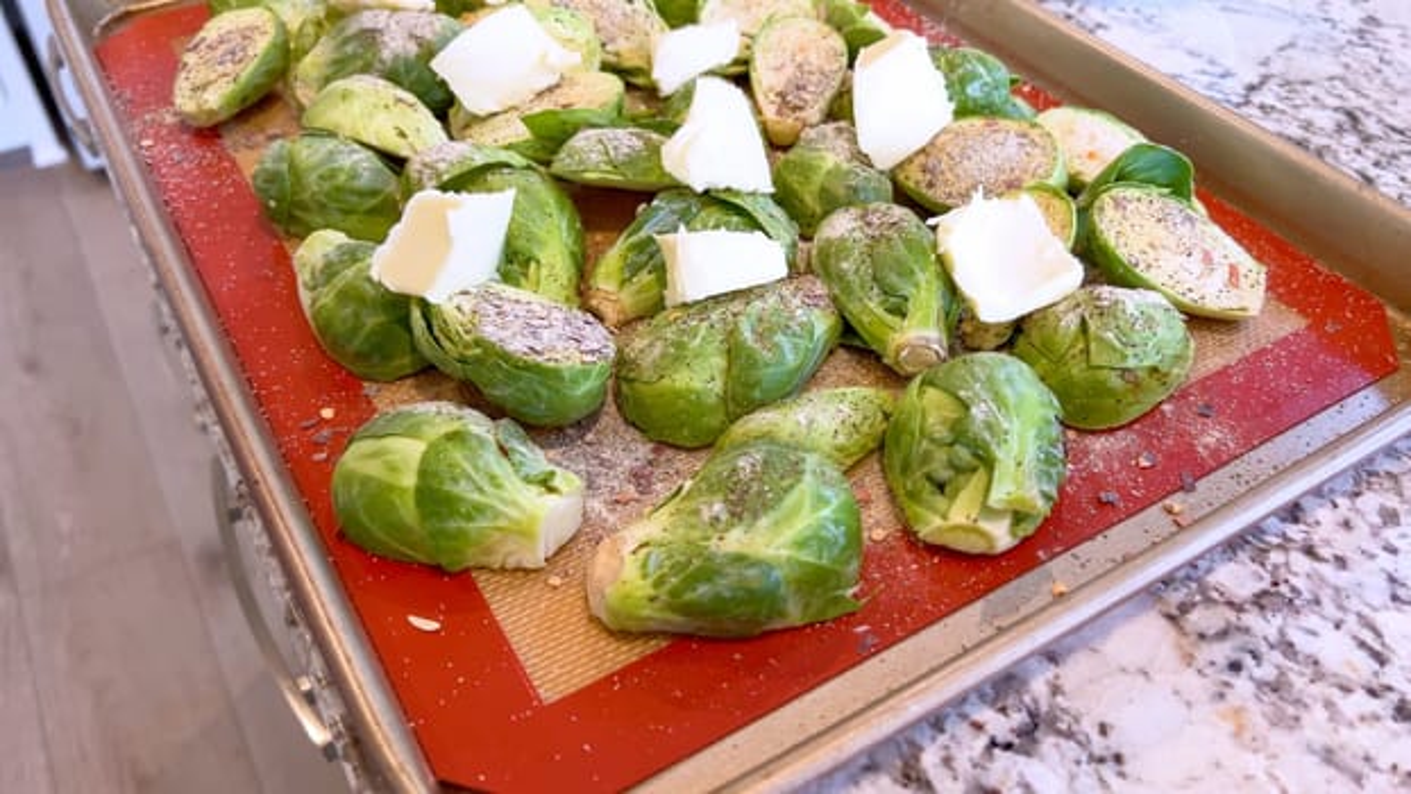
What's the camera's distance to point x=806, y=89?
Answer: I'd say 371 mm.
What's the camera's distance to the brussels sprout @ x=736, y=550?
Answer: I'd say 264 mm.
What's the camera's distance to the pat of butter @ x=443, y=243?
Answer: I'd say 298 mm.
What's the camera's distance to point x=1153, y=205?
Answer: I'd say 331 mm.
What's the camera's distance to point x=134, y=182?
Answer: I'd say 359 mm.
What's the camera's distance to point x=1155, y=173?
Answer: I'd say 337 mm.
